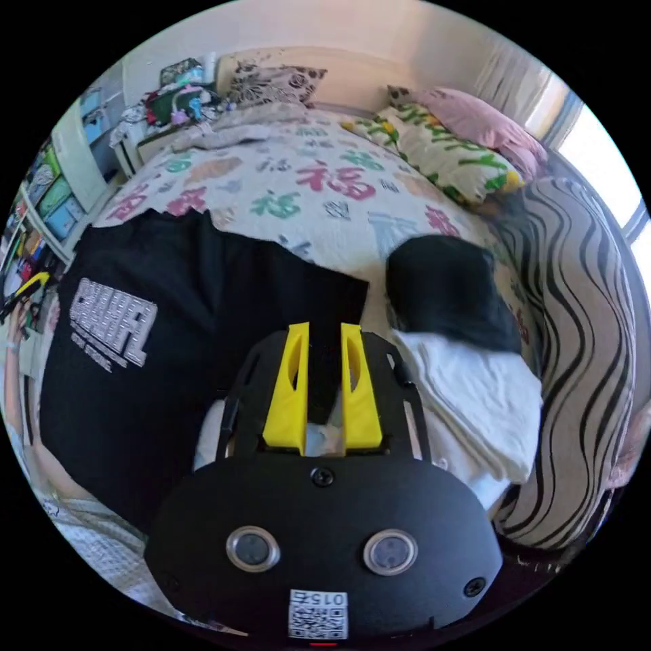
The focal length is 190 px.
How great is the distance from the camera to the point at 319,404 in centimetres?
25.2

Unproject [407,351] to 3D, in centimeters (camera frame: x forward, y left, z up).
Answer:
(20.0, -8.8, -2.4)

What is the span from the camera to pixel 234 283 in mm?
286

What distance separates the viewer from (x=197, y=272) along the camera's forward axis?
284 mm

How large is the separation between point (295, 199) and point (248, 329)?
329 millimetres

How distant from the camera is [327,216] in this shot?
376mm

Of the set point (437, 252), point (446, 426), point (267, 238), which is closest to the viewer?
point (446, 426)

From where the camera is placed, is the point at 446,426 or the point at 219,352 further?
the point at 219,352

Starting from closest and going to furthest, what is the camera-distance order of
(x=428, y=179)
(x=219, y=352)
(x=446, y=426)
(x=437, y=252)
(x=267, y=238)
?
(x=446, y=426) → (x=437, y=252) → (x=219, y=352) → (x=267, y=238) → (x=428, y=179)

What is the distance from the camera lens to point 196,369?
0.242 meters

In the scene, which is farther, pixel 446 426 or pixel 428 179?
pixel 428 179

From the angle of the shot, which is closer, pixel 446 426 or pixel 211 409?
pixel 446 426

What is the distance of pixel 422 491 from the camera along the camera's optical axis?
39mm

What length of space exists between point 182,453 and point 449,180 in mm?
1066

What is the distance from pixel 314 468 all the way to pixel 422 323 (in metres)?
0.220

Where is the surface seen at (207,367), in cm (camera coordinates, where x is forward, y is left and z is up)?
(24.5, 17.7, -5.4)

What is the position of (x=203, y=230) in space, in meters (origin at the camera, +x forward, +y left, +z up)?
(0.313, 0.256, 0.205)

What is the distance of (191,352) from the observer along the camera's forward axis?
24.6 centimetres

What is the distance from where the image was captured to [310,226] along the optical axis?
1.176ft

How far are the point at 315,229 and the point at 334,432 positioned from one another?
0.366 metres

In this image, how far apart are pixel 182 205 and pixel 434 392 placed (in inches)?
25.67

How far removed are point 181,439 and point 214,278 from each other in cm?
26.2

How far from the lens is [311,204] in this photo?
0.386 meters
